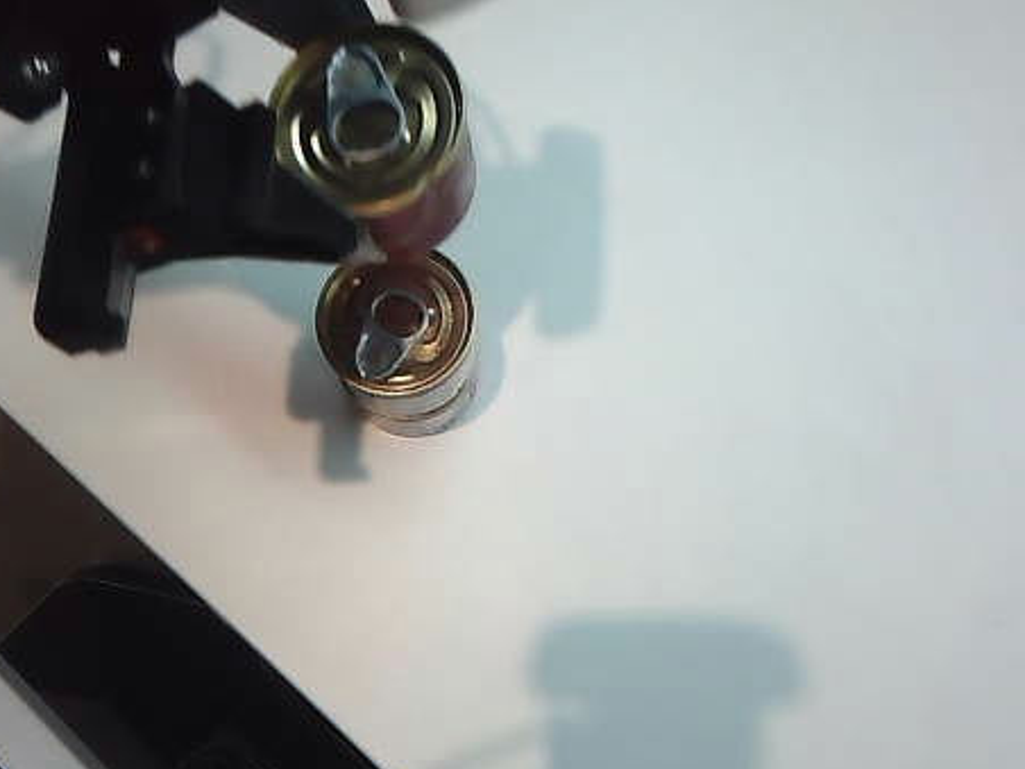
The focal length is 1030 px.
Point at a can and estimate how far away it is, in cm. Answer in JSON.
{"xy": [395, 320], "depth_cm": 34.8}
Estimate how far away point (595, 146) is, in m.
0.427
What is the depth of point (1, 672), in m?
0.413
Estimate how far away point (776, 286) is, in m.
0.411
